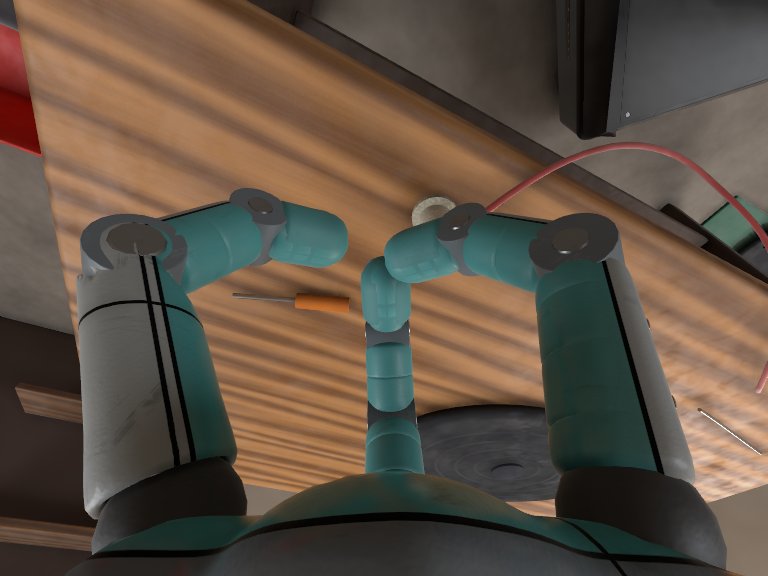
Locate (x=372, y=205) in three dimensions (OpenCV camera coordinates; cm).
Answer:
(-1.1, -7.8, 32.6)

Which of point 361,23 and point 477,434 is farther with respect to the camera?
point 361,23

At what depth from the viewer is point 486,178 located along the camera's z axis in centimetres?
30.8

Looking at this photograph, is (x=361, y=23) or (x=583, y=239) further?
(x=361, y=23)

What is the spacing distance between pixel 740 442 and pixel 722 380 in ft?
0.806

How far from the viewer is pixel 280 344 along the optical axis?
1.512 ft

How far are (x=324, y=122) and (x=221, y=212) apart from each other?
0.224 metres

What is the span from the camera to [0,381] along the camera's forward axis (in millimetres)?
1316

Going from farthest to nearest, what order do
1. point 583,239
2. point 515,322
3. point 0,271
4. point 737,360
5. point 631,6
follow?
point 0,271 > point 631,6 > point 737,360 > point 515,322 > point 583,239

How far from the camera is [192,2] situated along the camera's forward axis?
0.758 feet

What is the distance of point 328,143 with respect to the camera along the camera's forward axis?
29.0 centimetres

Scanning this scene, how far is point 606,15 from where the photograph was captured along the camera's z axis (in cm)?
61.8

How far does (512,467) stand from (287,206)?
682 mm

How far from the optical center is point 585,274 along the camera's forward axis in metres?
0.067

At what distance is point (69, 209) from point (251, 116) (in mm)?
214

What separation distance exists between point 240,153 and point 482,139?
0.678 feet

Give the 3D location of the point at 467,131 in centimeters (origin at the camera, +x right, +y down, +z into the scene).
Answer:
(7.0, -13.1, 28.8)

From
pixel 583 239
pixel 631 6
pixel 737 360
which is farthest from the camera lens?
pixel 631 6

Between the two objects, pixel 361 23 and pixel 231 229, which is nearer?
pixel 231 229

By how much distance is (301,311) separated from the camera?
420mm

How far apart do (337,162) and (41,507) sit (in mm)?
1603

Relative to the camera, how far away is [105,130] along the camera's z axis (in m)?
0.285

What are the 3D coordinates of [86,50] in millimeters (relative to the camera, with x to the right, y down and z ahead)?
(-214, -171, 249)
